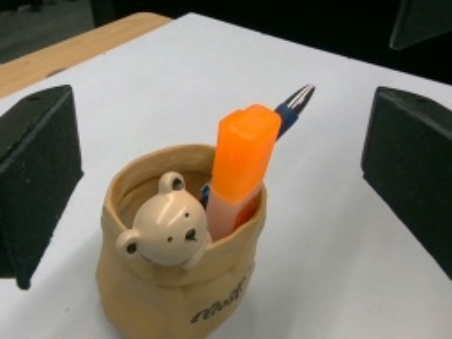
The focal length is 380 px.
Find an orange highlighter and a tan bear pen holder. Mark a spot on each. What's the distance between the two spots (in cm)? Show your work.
Orange highlighter: pixel (249, 126), depth ≈ 14.9 cm
Tan bear pen holder: pixel (166, 299), depth ≈ 16.5 cm
Offset across the image ≈ 8.2 cm
Depth offset = 16.5 - 14.9 = 1.6 cm
Distance = √(offset across the image² + depth offset²) = √(8.2² + 1.6²) = 8.4 cm
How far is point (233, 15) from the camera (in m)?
1.107
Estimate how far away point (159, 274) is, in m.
0.156
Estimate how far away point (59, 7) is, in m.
2.394
